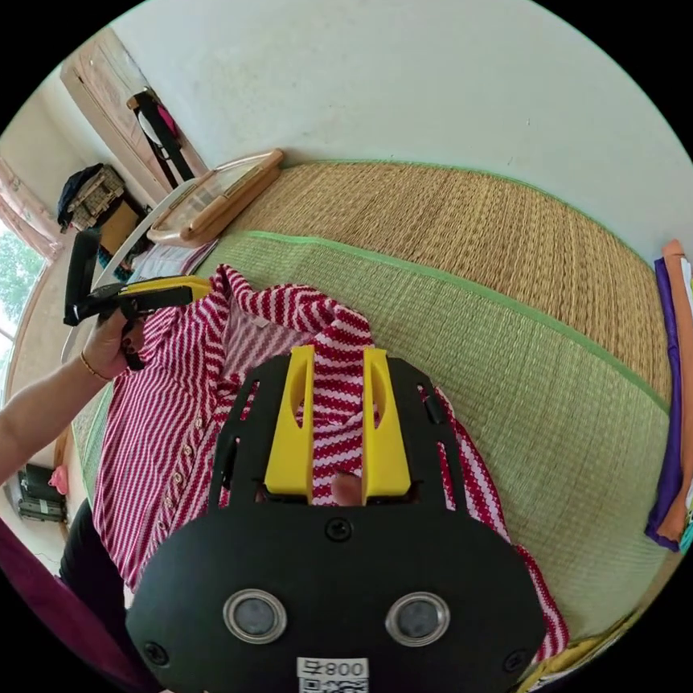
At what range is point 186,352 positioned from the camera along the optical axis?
299mm

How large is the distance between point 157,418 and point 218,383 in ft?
0.490

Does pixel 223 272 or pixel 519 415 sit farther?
pixel 223 272

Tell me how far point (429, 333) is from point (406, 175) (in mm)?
334

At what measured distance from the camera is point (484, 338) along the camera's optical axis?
0.206 meters

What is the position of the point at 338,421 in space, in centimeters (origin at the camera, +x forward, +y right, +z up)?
(19.8, -0.7, -6.8)

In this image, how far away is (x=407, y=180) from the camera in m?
0.343

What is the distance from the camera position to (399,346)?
0.740 feet

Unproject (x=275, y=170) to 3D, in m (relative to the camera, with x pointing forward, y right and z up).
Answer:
(0.467, -0.179, 0.457)

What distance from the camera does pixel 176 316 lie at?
1.117 feet

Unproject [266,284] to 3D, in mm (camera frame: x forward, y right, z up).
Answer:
(317, -118, 93)

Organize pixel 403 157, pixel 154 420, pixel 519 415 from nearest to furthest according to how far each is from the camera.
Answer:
1. pixel 519 415
2. pixel 154 420
3. pixel 403 157

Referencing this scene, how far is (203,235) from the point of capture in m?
0.401

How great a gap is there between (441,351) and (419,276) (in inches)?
3.76

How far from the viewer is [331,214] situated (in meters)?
0.347

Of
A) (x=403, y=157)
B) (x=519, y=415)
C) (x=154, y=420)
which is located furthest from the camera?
(x=403, y=157)

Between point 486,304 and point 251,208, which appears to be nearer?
point 486,304

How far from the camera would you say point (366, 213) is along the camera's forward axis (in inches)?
12.80

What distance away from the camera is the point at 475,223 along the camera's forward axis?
0.266m

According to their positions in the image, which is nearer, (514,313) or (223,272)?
(514,313)

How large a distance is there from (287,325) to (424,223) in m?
0.236

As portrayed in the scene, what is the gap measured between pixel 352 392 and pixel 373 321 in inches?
3.36

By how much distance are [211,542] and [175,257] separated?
62.9 cm
